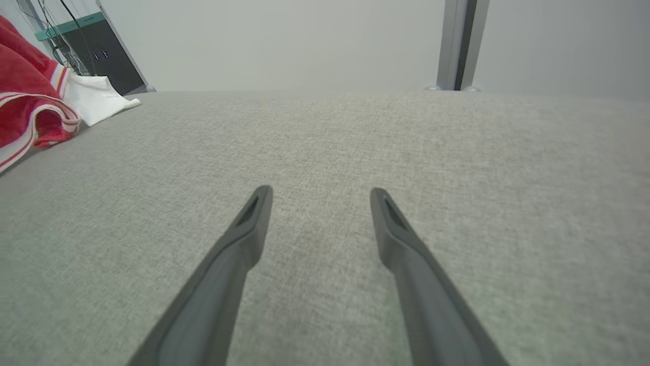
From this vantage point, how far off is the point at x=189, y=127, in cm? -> 24.8 cm
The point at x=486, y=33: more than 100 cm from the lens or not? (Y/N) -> N
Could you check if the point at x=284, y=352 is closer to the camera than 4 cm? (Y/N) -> N
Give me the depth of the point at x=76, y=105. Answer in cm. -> 32.4 cm
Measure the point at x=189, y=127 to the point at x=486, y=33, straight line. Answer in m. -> 0.481 m
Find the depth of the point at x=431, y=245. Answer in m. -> 0.106 m
